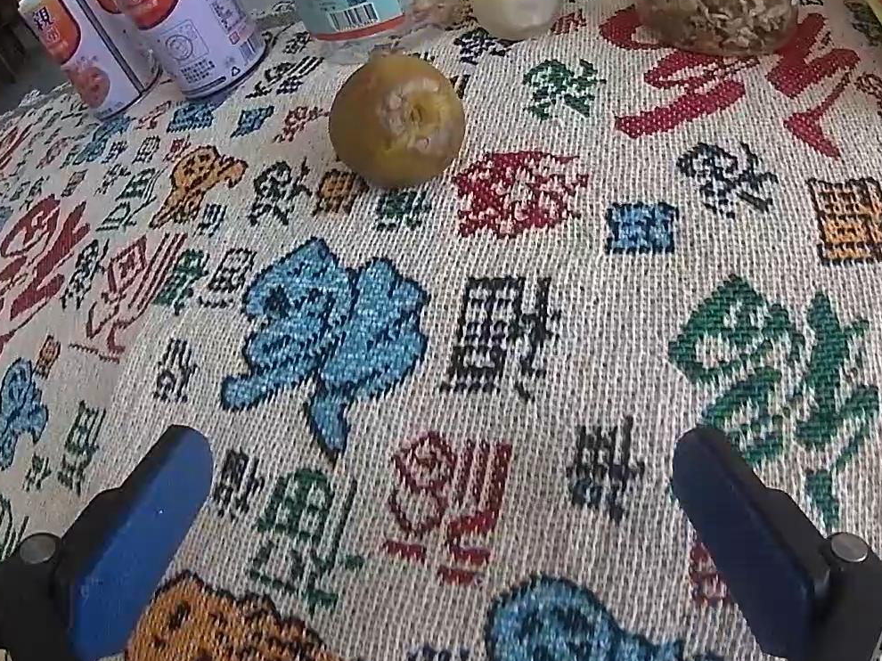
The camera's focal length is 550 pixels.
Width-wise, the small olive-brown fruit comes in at 4.8 cm.
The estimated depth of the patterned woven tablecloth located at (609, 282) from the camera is 15.7 cm.
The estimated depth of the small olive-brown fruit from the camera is 17.7 cm.
